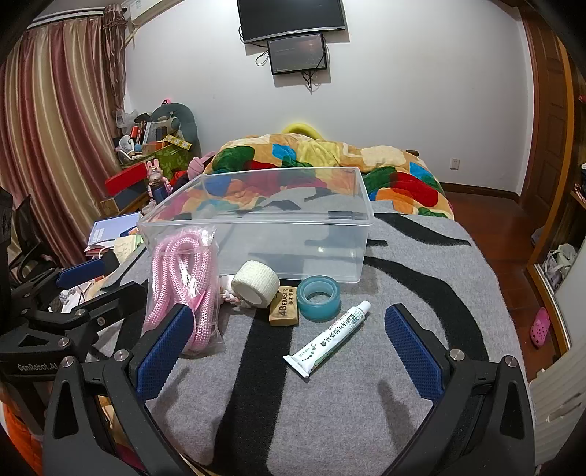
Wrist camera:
- how far between point (382,190) and point (208,75)
I need it in feet.
- 5.6 feet
- What depth does the camera see point (255,52) at in feet?
- 4.0 feet
- Distance of point (288,334) from the lens in feet?
- 0.6 feet
- how far away is point (169,300) from point (274,95)
I need it in feet.
- 5.7 feet
- Is the separation between point (382,190) and the camera under 0.8 feet?
- no
- Out of point (264,96) and point (169,300), which one is the farther away?
- point (264,96)
- Depth reading at point (208,75) in feet?
- 4.5 feet
